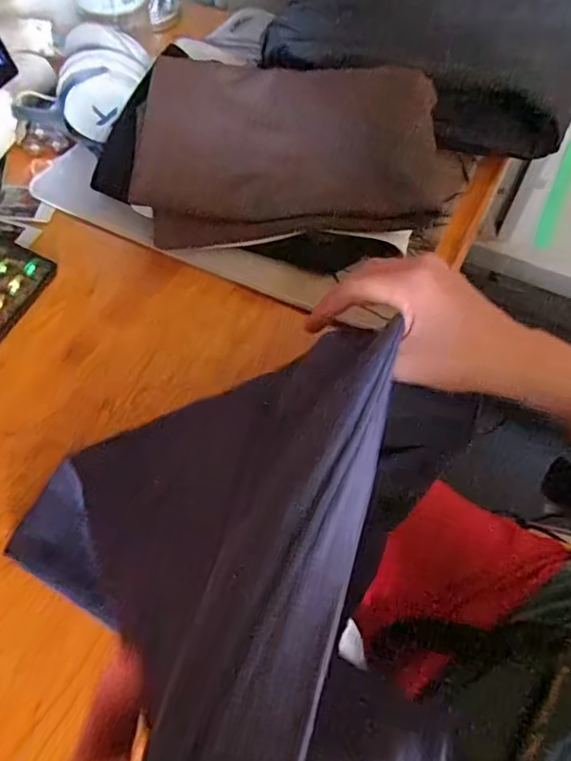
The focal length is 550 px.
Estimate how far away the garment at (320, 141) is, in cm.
54.2
